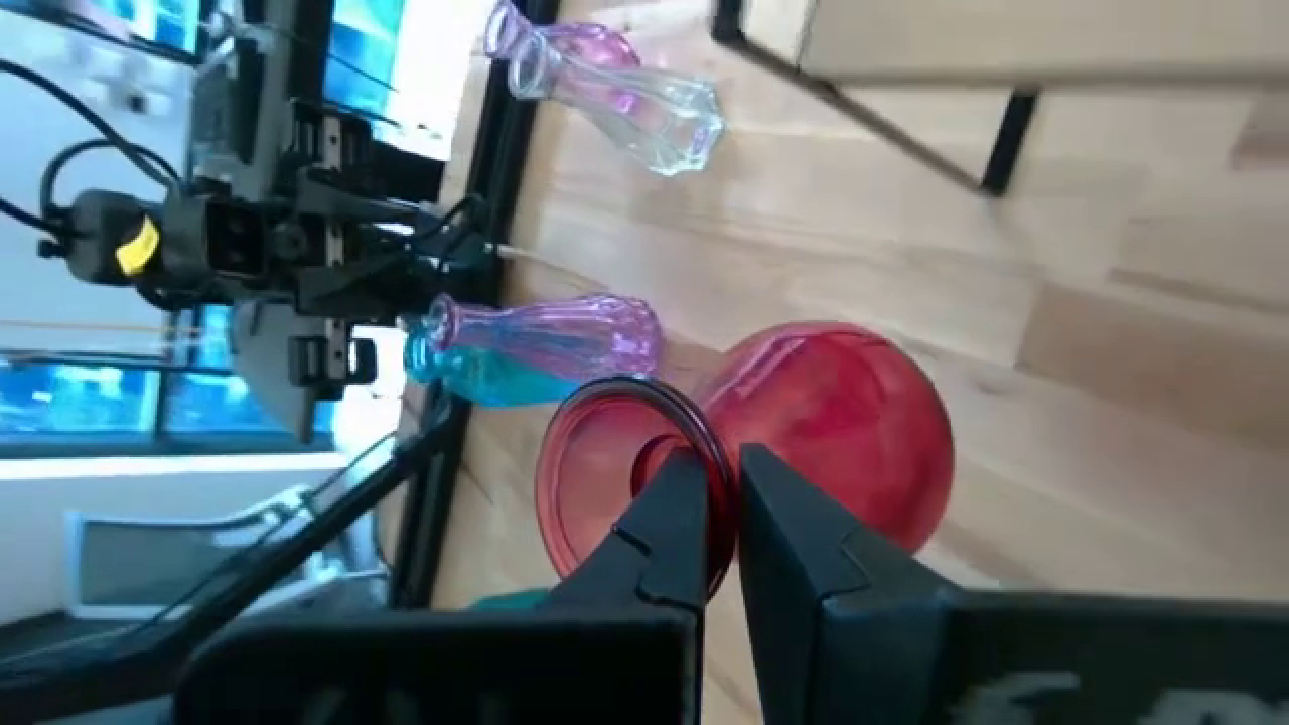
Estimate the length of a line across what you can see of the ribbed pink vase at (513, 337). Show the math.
True size ≈ 15.3 cm
Edges: (427, 337), (661, 337)
Size in the image = 661 - 427 = 234 px
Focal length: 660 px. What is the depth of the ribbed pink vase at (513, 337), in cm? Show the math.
Depth = focal length * true size / size in the image = 660 * 15.3 / 234 = 43.2 cm
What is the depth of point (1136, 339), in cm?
24.8
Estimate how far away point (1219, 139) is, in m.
0.23
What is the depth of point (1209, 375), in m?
0.23
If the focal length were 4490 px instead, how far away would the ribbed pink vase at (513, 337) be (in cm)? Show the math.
Depth = focal length * true size / size in the image = 4490 * 15.3 / 234 = 293.6 cm
